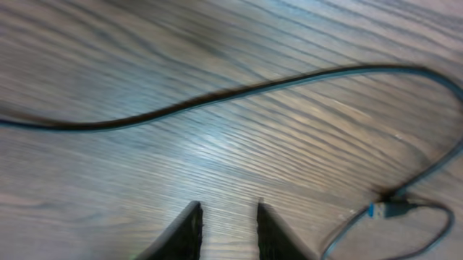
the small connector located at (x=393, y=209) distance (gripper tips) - 17 cm
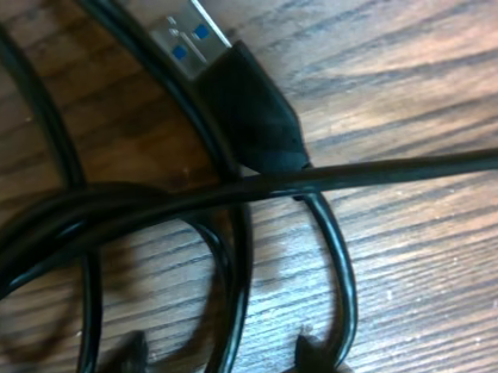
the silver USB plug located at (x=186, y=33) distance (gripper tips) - 7 cm
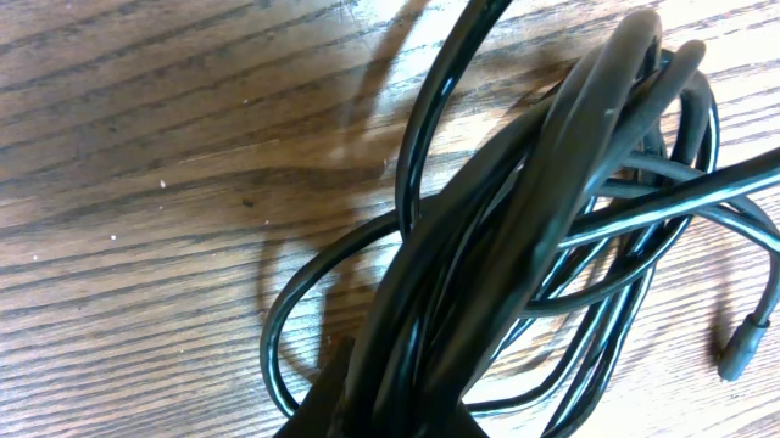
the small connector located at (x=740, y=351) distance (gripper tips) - 15 cm
